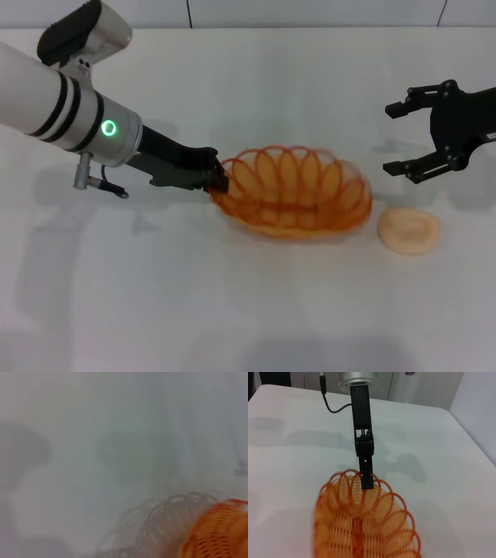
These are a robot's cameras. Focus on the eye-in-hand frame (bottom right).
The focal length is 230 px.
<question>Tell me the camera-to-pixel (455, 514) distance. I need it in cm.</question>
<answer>roughly 42.7cm</answer>
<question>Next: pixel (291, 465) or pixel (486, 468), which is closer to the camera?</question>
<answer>pixel (291, 465)</answer>
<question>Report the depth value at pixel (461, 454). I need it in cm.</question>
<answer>roughly 60.9cm</answer>
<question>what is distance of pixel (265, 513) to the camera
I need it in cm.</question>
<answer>roughly 34.1cm</answer>
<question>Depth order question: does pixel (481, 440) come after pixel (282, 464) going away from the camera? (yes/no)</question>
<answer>yes</answer>
